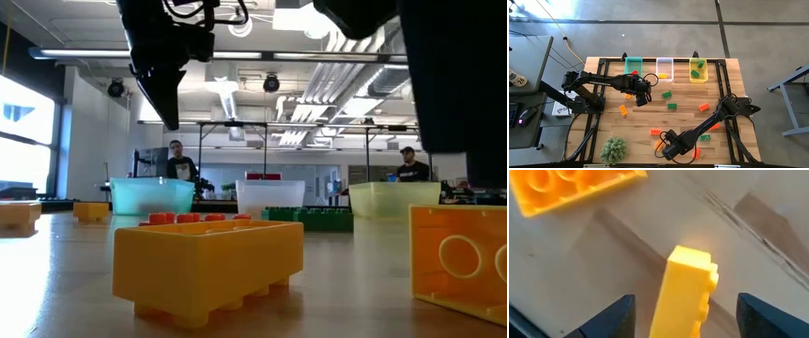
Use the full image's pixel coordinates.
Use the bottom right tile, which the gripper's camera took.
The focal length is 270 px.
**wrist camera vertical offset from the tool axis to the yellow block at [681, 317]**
Down by 0.012 m

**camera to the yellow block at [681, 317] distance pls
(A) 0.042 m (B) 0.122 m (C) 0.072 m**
(B)

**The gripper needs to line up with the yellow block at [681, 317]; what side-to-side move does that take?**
Left by 0.003 m

